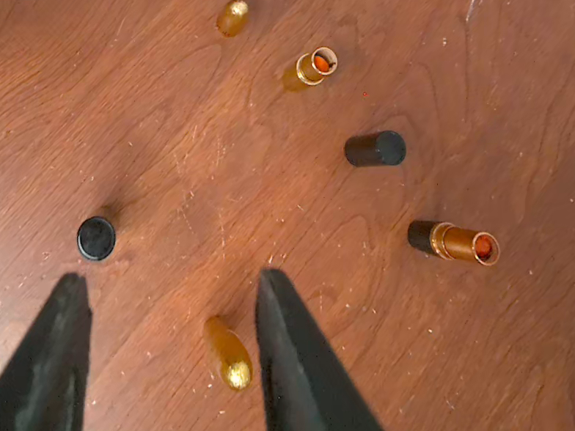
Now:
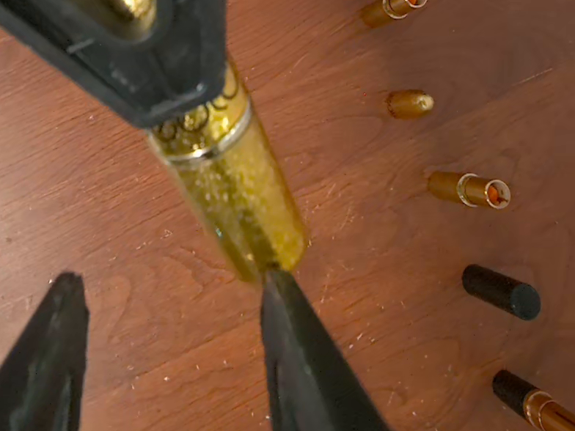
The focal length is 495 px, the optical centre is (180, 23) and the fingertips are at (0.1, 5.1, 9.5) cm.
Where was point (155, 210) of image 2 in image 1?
[26, 238]
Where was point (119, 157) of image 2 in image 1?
out of view
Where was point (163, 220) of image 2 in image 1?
[38, 244]
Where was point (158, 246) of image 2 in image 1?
[40, 273]
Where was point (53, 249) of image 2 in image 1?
out of view
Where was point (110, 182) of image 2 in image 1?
out of view
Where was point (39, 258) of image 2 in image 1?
out of view
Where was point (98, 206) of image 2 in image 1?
out of view
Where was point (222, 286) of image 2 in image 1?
[120, 280]
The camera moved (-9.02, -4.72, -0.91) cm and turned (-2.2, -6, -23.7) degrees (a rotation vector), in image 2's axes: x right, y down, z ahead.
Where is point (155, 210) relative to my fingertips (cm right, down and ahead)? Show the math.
Match in image 1: (26, 238)
Lens distortion: small
Corrected for the turn = (26, 238) rotated by (2.2, 6, 23.7) degrees = (16, 144)
Shift in x = 16 - 155 = -139 px
Pixels from centre = 16 - 180 = -164 px
Depth = (focal length * move right - pixels from centre * move ahead) / shift = (495 * (-9.02) - (-164) * (-0.91)) / (-139) = (-4464.9 - 149.24) / (-139) = -4614.14 / (-139) = 33.2 cm
Right of the camera: about -1.6 cm
Down from the camera: about 11.7 cm
Offset = (right, down, depth) - fingertips = (-1.6, 11.7, 33.2) - (0.1, 5.1, 9.5) = (-1.7, 6.6, 23.7) cm
Would closing now pinch that exact spot? no
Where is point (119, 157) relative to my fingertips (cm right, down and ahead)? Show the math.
Match in image 1: out of view, so can't triangulate
Depth: about 34.6 cm
Right of the camera: about -4.2 cm
Down from the camera: about 8.7 cm
Offset = (right, down, depth) - fingertips = (-4.2, 8.7, 34.6) - (0.1, 5.1, 9.5) = (-4.3, 3.6, 25.1) cm
Would closing now pinch that exact spot? no
